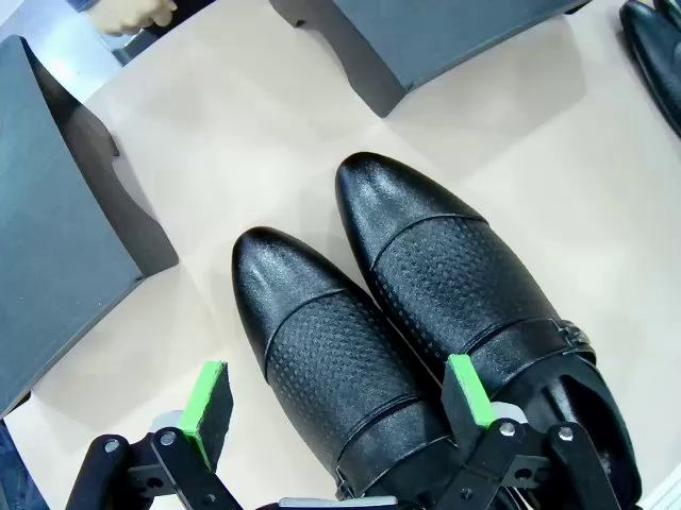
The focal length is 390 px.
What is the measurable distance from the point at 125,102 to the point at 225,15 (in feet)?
0.41

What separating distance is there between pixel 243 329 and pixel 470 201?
7.17 inches

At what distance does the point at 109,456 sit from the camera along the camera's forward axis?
0.08 metres

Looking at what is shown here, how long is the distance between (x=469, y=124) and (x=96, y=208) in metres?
0.26

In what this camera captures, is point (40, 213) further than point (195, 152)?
No

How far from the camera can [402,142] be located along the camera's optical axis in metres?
0.27

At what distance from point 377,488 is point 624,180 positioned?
0.28 m

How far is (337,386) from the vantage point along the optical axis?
18.5 cm

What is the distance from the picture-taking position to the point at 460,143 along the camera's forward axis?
0.857 feet

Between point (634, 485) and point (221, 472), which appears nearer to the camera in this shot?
point (634, 485)

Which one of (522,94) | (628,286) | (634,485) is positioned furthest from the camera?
(522,94)

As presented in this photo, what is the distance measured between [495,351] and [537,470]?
0.271 ft

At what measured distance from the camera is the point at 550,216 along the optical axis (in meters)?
0.25

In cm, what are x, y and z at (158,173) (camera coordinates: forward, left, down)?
(28.5, 14.7, -7.1)

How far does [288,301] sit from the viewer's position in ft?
0.71

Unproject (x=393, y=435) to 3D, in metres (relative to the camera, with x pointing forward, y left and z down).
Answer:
(0.158, -0.024, 0.077)

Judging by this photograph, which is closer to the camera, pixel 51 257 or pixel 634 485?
pixel 634 485

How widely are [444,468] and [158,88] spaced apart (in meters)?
0.35

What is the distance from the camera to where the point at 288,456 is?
24.8cm

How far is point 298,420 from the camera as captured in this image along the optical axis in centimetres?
20.0

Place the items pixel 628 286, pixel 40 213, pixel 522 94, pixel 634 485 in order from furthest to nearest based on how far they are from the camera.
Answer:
pixel 522 94, pixel 628 286, pixel 40 213, pixel 634 485

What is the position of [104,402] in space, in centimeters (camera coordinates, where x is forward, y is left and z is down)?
(26.7, 19.7, 11.9)

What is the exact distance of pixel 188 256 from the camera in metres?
0.27
